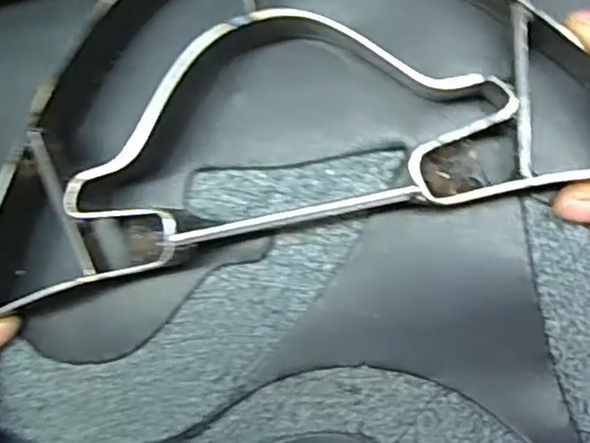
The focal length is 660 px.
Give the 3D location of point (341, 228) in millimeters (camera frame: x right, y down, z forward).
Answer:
(19, 3, 265)

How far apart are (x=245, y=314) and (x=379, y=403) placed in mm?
64

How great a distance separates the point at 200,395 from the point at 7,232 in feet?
0.336

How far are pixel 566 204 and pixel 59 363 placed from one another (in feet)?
0.712

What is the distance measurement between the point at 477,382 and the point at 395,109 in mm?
111

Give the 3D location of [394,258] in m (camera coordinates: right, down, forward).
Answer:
(0.040, 0.014, 0.258)

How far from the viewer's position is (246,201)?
0.274 metres

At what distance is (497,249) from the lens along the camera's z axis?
9.85 inches

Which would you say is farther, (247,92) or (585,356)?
(247,92)

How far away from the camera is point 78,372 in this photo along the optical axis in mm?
286

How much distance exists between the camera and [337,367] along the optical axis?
26.3cm

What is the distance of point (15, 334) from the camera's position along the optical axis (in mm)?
287

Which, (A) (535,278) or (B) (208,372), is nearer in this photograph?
(A) (535,278)

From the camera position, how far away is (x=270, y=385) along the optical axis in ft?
0.883

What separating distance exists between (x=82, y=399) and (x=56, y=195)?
92mm

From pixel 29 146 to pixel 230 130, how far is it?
77mm

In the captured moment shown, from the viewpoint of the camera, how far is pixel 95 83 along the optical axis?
0.274m

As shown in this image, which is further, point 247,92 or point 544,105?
point 247,92

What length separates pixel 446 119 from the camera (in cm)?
25.5

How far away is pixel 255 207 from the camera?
27.3cm

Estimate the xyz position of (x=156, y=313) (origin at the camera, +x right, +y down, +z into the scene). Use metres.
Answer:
(-0.058, 0.039, 0.281)
